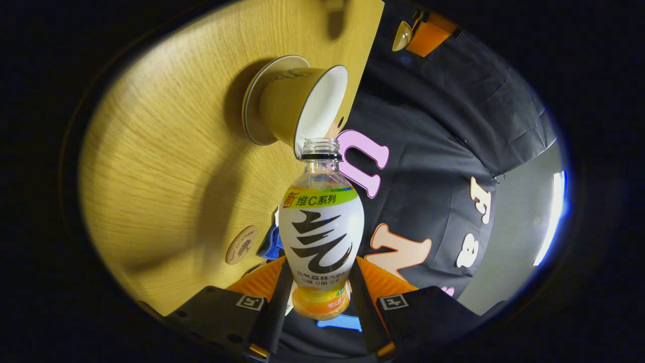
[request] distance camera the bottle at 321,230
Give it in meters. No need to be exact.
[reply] 0.09 meters
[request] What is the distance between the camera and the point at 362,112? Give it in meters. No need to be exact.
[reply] 0.82 meters
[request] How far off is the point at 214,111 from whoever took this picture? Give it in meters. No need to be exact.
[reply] 0.08 meters
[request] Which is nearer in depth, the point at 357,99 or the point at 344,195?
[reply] the point at 344,195
